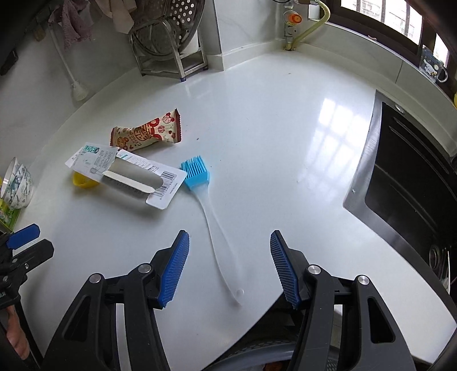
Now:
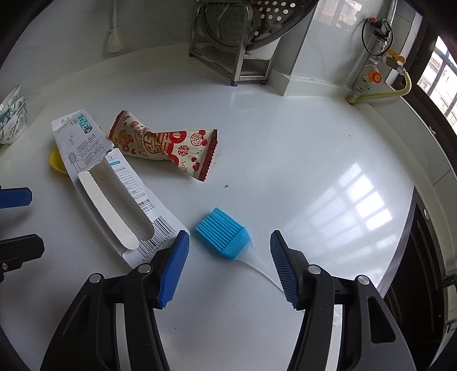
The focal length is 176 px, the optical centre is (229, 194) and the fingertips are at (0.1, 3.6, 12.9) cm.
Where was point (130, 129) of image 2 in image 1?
[124, 133]
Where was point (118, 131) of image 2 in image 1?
[116, 140]
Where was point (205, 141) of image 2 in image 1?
[172, 118]
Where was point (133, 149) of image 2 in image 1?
[130, 145]
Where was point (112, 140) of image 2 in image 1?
[115, 146]
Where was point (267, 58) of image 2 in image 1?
[197, 49]
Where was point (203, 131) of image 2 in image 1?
[168, 113]
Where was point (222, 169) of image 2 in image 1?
[191, 131]
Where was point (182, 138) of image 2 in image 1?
[157, 122]
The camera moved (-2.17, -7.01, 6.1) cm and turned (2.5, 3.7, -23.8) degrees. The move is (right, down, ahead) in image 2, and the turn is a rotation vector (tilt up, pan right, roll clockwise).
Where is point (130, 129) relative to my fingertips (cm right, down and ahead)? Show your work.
Same point in image 1: (124, 133)
Lens distortion: too large to triangulate
Depth ≈ 13.8 cm
Right of the camera ≈ -9.3 cm
Down from the camera ≈ -6.2 cm
Offset = (right, down, depth) - fingertips = (-9.3, -6.2, 13.8) - (0.1, 3.6, 12.9) = (-9.4, -9.8, 0.9) cm
If I closed now, would that point be between the fingertips? no
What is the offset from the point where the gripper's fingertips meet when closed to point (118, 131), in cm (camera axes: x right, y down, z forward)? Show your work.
Same point in image 1: (116, 140)
Lens distortion: too large to triangulate
Depth ≈ 14.5 cm
Right of the camera ≈ -11.3 cm
Down from the camera ≈ -6.4 cm
Offset = (right, down, depth) - fingertips = (-11.3, -6.4, 14.5) - (0.1, 3.6, 12.9) = (-11.4, -10.0, 1.6) cm
If I closed now, would that point be between the fingertips? no
